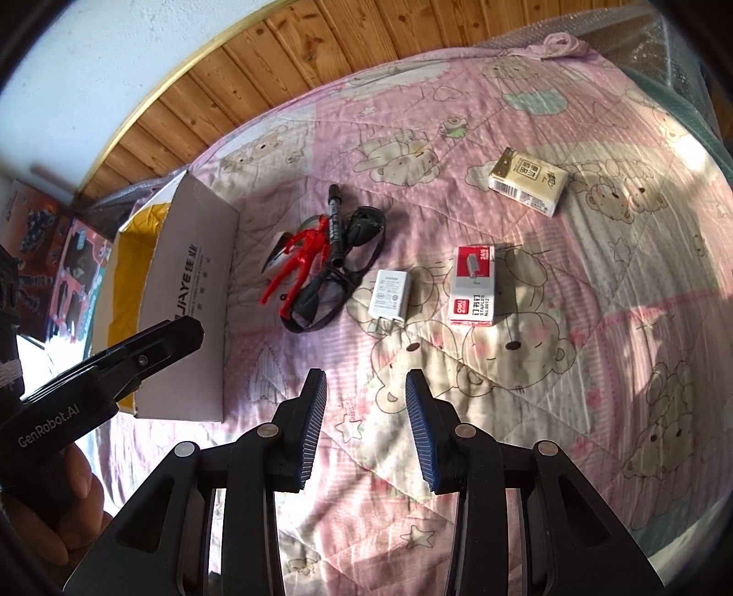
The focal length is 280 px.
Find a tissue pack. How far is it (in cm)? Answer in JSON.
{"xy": [527, 186], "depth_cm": 22.3}
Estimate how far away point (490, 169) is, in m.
0.269
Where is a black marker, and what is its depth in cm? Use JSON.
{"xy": [335, 225], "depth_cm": 27.7}
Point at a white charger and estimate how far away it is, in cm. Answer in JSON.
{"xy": [388, 296], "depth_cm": 24.7}
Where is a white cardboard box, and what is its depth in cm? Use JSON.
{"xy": [183, 294], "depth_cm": 27.6}
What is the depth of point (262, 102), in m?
0.444
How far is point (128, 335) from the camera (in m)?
0.361
